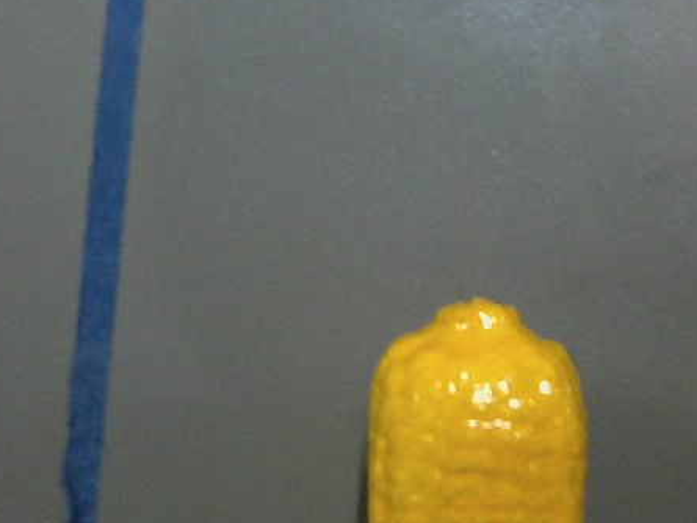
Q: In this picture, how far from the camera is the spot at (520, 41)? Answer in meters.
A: 0.173 m.
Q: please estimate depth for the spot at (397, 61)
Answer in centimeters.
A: 17.6 cm.
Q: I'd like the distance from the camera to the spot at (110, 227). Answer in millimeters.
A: 183 mm.
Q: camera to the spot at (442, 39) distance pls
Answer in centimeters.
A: 17.5 cm.
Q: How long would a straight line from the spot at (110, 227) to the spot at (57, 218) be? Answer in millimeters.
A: 14 mm.
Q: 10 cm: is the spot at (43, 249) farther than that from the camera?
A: Yes.
